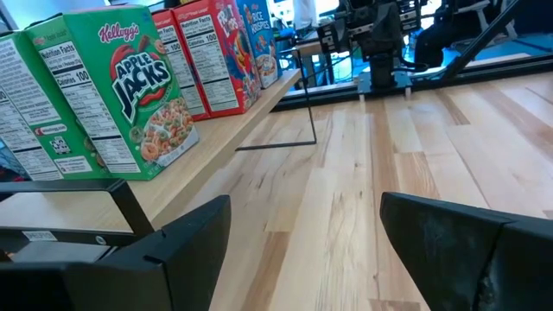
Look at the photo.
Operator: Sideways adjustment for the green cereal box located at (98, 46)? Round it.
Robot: left by 13 cm
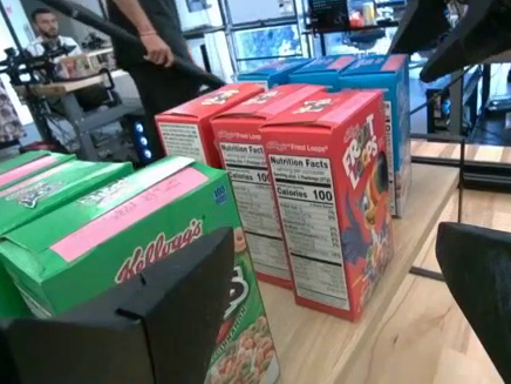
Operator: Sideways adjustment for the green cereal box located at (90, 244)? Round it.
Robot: left by 8 cm
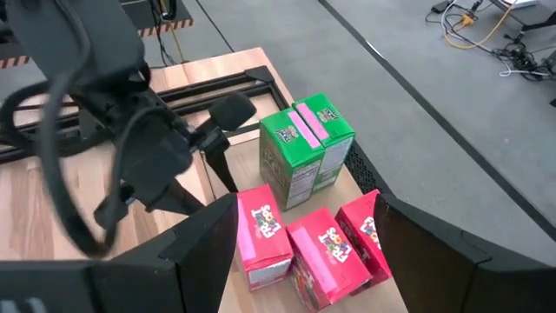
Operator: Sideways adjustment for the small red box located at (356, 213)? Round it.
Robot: right by 6 cm
